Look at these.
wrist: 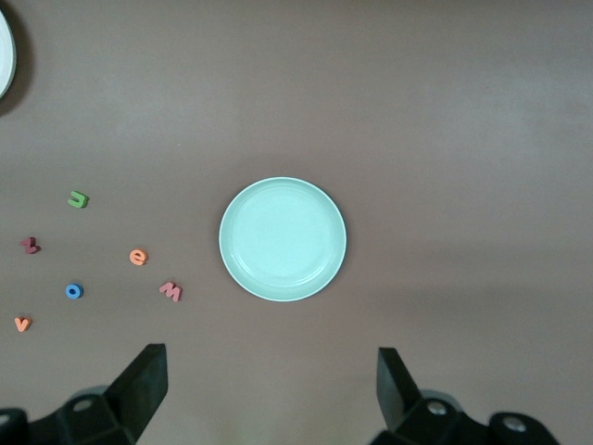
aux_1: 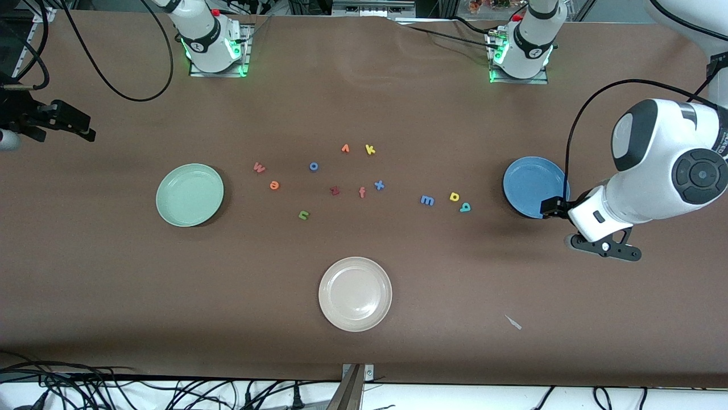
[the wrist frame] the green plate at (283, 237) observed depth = 0.580 metres
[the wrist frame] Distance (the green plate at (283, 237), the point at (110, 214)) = 0.287 metres
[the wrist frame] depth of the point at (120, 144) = 0.567 metres
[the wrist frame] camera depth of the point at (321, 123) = 0.553 metres
